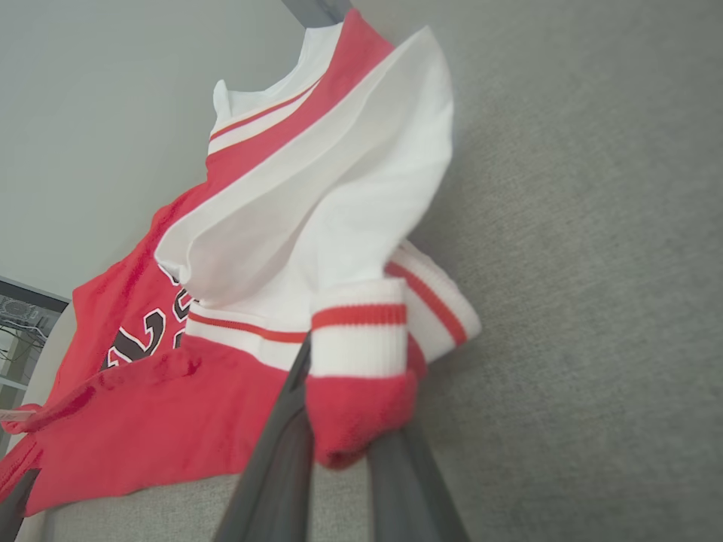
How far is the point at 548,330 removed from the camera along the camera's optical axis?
104 millimetres

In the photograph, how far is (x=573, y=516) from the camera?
83mm

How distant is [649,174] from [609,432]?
70mm

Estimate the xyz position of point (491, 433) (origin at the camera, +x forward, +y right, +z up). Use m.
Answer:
(0.100, 0.036, -0.045)

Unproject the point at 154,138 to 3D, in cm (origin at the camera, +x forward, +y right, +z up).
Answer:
(61.1, -34.5, 22.2)

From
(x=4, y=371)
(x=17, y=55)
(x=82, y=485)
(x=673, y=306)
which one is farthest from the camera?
(x=4, y=371)

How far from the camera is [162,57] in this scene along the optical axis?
533mm

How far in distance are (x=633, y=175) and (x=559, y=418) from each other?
7.1 centimetres

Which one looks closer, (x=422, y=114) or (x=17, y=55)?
(x=422, y=114)

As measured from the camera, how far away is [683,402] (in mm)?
82

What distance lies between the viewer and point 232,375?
0.528ft

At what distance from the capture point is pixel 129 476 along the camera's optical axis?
0.605 ft

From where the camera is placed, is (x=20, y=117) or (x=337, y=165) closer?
(x=337, y=165)

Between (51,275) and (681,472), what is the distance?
1019 millimetres

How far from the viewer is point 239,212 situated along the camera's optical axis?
13.2 cm

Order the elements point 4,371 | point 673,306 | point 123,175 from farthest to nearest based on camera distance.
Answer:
point 4,371 > point 123,175 > point 673,306

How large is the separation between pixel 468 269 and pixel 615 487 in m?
0.071

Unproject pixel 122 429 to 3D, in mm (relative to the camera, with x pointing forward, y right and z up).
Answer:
(206, -144, -95)

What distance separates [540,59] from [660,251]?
0.299 feet

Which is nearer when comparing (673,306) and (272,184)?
(673,306)

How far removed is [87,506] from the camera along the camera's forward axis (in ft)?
0.687

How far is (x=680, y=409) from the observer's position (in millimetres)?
81

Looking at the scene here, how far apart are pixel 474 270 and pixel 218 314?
0.366 ft
